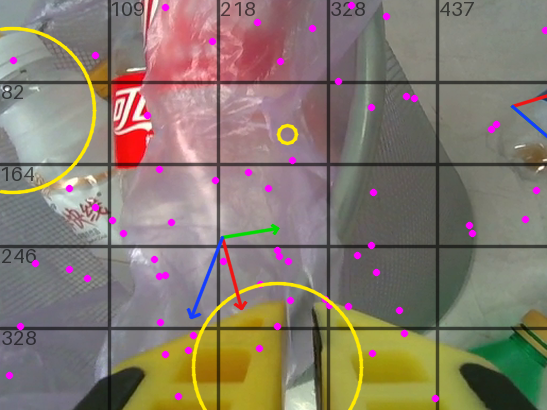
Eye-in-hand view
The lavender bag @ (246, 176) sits 0.121 meters from the camera.
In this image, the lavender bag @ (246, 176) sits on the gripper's left.
